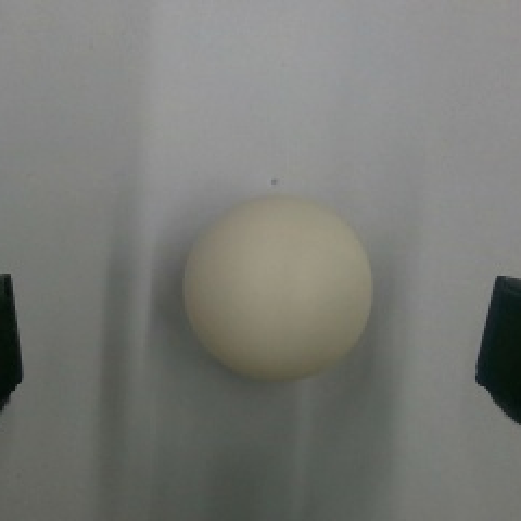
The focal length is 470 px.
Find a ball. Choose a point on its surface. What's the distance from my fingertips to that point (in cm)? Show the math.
Where the fingertips would meet: pixel (246, 292), depth ≈ 11.4 cm
Ball: pixel (278, 287), depth ≈ 8.8 cm
Ahead = object depth − fingertip depth = 8.8 − 11.4 = -2.6 cm
Right of the fingertips ≈ 0.4 cm
Down from the fingertips ≈ -0.2 cm
Straight-line distance = √(ahead² + right² + down²) = √((-2.6)² + 0.4² + (-0.2)²) = 2.6 cm
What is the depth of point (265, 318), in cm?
8.8
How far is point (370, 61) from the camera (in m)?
0.125
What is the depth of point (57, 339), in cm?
13.1
